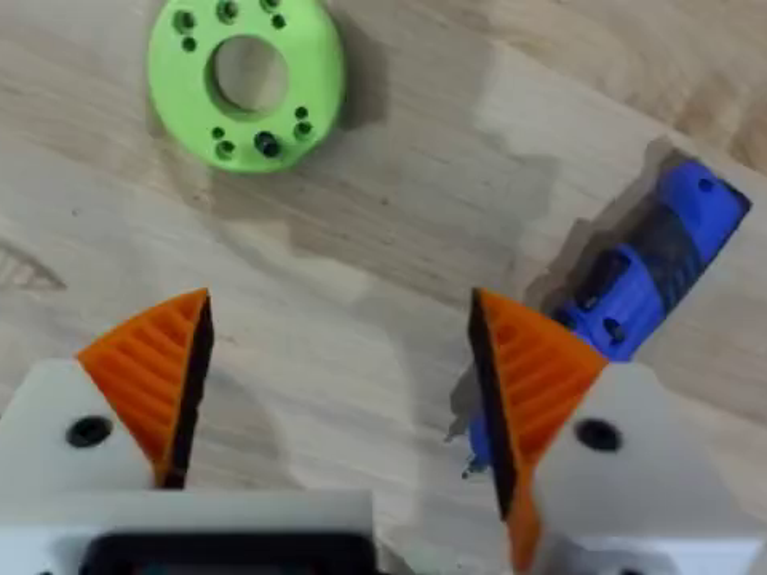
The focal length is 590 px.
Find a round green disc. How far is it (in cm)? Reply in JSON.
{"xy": [251, 142], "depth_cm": 27.5}
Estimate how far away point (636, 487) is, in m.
0.09
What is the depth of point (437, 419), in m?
0.39
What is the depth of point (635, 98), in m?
0.29
